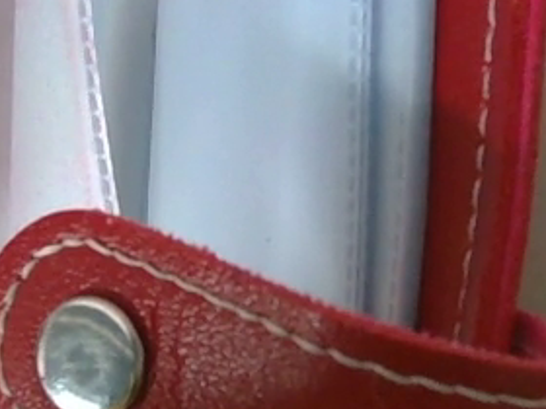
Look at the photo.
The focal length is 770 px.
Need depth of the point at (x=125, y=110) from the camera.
About 4.2 inches.

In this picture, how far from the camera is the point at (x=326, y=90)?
2.8 inches.

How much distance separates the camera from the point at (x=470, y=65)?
2.4 inches.

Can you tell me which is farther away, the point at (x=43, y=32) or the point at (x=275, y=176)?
Farther: the point at (x=43, y=32)

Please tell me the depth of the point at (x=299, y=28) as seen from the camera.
2.9 inches from the camera.

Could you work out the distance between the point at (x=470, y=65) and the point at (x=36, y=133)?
roughly 2.3 inches

